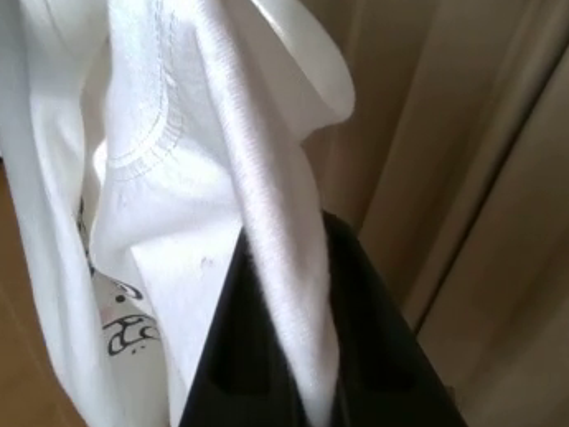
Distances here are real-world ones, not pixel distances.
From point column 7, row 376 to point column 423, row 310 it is 1.0 metres.
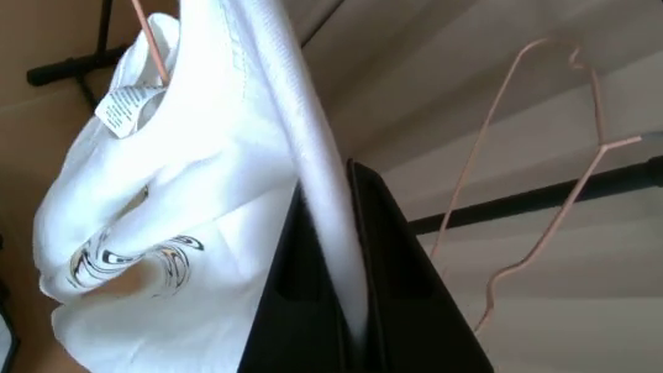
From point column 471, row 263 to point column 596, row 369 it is 0.4 metres.
